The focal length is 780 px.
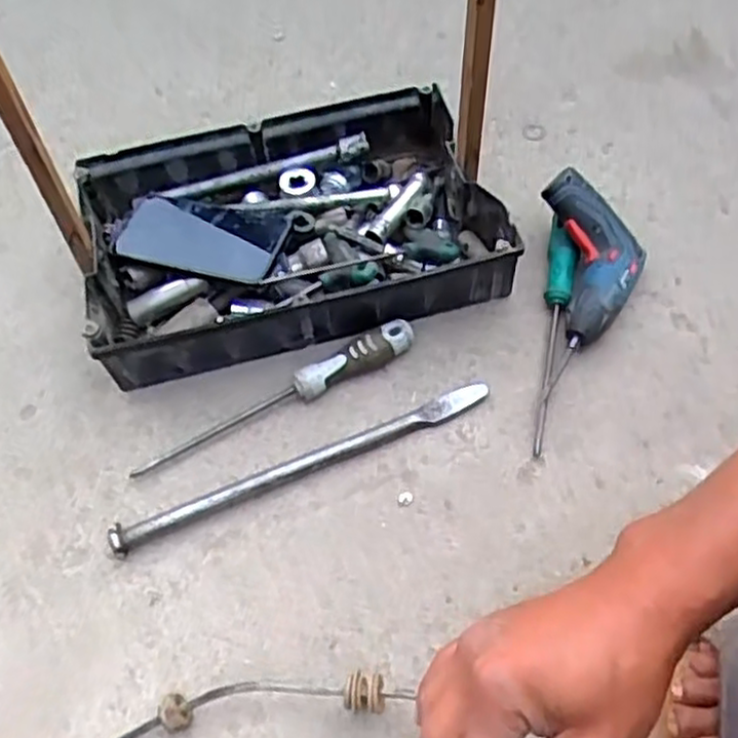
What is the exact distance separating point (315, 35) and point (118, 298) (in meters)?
0.360

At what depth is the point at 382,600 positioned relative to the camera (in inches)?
23.05

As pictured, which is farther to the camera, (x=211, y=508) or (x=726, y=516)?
(x=211, y=508)

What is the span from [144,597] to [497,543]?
0.264 m

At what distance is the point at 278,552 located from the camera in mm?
599

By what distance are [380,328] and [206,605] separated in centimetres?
25.2

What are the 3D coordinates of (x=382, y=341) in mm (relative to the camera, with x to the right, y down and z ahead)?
(11, -24, 654)

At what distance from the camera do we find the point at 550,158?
76.7 cm

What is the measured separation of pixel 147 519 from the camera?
1.982 feet

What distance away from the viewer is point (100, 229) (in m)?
0.696

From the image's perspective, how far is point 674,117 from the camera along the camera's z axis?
77.2cm

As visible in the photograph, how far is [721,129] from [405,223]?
0.350 m

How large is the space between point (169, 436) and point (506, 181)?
39.8 centimetres

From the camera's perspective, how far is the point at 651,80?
30.99 inches

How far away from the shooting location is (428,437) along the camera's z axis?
0.643 m

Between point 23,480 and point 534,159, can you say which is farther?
point 534,159

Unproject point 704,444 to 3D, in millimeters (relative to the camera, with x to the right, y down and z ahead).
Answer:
(272, 61, 634)

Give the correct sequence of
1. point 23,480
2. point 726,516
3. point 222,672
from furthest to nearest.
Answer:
point 23,480
point 222,672
point 726,516

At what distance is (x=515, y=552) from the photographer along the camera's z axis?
0.599 m

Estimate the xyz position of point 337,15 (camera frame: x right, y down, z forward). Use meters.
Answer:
(-0.037, -0.405, 0.868)

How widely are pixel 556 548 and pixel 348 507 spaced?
161mm

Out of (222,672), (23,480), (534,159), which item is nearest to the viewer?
(222,672)
